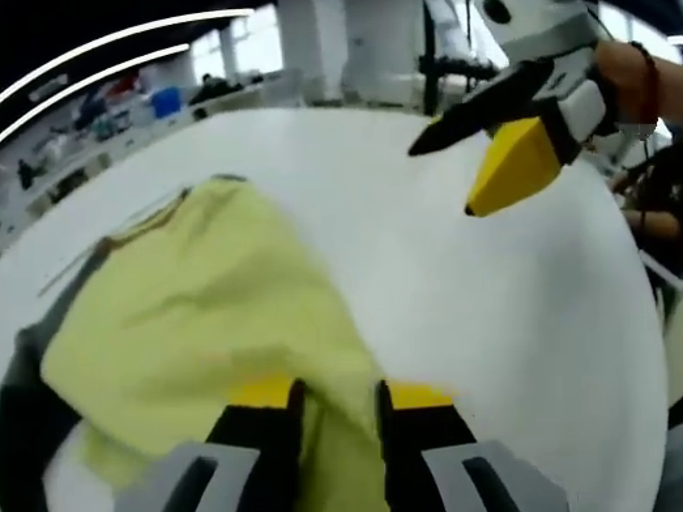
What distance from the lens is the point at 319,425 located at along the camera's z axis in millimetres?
98

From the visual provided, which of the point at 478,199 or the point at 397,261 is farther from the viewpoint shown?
the point at 397,261

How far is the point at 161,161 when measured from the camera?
0.490 metres

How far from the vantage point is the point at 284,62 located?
370.3 cm

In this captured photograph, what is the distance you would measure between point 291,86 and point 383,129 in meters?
2.218

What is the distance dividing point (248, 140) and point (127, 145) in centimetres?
185.8

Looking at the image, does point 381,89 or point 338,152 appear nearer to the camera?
point 338,152

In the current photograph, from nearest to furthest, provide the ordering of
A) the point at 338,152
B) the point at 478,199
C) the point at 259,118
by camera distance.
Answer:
the point at 478,199 → the point at 338,152 → the point at 259,118

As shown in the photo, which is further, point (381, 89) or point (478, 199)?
point (381, 89)

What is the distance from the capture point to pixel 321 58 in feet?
10.790

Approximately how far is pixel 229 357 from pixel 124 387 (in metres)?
0.071

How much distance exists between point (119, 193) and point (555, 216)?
645 millimetres

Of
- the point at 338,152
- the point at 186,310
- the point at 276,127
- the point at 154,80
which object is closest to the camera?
the point at 186,310

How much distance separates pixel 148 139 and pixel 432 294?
232.7 centimetres

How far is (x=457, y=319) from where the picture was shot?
0.464ft

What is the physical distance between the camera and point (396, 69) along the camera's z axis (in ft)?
12.206

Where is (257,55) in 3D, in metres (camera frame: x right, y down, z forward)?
(-1.561, -3.831, 4.104)

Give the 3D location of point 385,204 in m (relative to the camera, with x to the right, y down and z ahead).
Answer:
(0.039, -0.046, 0.242)

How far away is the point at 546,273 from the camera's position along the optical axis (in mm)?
160

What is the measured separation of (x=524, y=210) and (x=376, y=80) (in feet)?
15.694

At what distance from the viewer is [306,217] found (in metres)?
0.235

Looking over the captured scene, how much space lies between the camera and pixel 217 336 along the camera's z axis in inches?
5.29

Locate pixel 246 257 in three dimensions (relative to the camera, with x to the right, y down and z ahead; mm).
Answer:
(-57, 1, 161)
